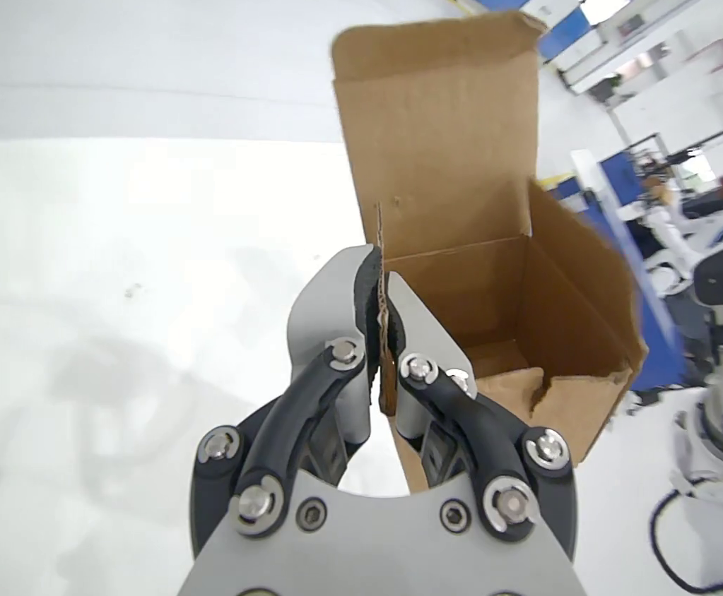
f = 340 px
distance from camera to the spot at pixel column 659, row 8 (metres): 3.79
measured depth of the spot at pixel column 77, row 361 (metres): 0.23
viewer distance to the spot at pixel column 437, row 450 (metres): 0.08
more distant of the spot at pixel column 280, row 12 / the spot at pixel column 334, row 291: spot at pixel column 280, row 12
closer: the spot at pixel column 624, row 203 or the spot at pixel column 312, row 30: spot at pixel column 312, row 30
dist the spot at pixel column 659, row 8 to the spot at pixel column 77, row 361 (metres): 6.83
